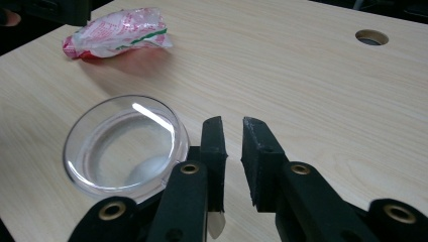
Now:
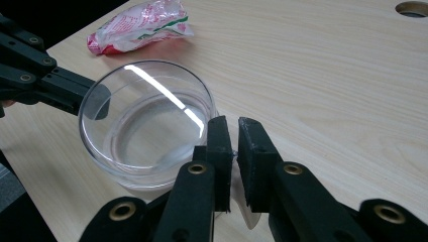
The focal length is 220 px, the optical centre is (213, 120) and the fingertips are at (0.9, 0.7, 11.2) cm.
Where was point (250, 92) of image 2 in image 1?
[223, 106]
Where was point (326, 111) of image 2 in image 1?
[290, 128]
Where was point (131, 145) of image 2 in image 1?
[105, 157]
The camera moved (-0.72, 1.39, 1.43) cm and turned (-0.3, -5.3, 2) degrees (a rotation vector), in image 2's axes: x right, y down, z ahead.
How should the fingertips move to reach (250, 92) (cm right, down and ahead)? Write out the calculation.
Match in image 1: (223, 106)
Lens distortion: small
Corrected for the turn = (223, 106) rotated by (0.3, 5.3, -2) degrees = (243, 104)
Shift in y = 104 - 92 = 12 px
Pixels from centre = 104 - 120 = -16 px
Depth = (focal length * move down - pixels from centre * move ahead) / shift = (220 * 1.39 - (-16) * 1.43) / 12 = (305.8 - (-22.88)) / 12 = 328.68 / 12 = 27.4 cm
Right of the camera = (x - centre x) * depth / focal length = (250 - 213) * 27.4 / 220 = 4.6 cm
Down from the camera = (y - centre y) * depth / focal length = (92 - 120) * 27.4 / 220 = -3.5 cm
From the fingertips = (right, down, depth) - fingertips = (4.6, -3.5, 27.4) - (0.9, 0.7, 11.2) = (3.7, -4.2, 16.2) cm
Between the fingers? no
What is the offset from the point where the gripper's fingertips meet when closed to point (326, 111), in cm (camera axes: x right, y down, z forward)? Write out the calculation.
Match in image 1: (290, 128)
Lens distortion: small
Corrected for the turn = (290, 128) rotated by (0.3, 5.3, -2) degrees = (314, 124)
Shift in y = 124 - 111 = 13 px
Pixels from centre = 124 - 120 = 4 px
Depth = (focal length * move down - pixels from centre * move ahead) / shift = (220 * 1.39 - 4 * 1.43) / 13 = (305.8 - 5.72) / 13 = 300.08 / 13 = 23.1 cm
Right of the camera = (x - centre x) * depth / focal length = (326 - 213) * 23.1 / 220 = 11.9 cm
Down from the camera = (y - centre y) * depth / focal length = (111 - 120) * 23.1 / 220 = -0.9 cm
From the fingertips = (right, down, depth) - fingertips = (11.9, -0.9, 23.1) - (0.9, 0.7, 11.2) = (11.0, -1.6, 11.9) cm
Between the fingers? no
